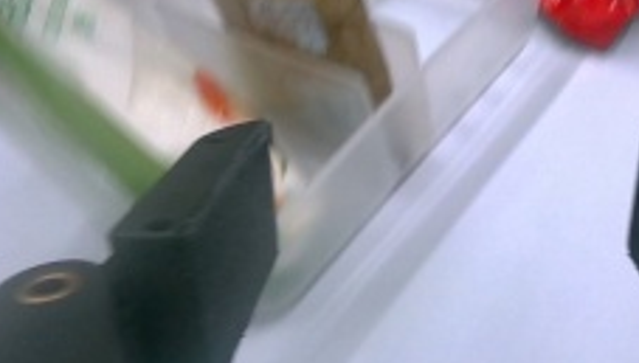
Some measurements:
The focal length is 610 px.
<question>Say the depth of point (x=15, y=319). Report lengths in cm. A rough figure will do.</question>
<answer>7</answer>
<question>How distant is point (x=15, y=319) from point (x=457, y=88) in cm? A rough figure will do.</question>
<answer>22</answer>
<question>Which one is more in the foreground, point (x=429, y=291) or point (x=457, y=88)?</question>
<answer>point (x=429, y=291)</answer>
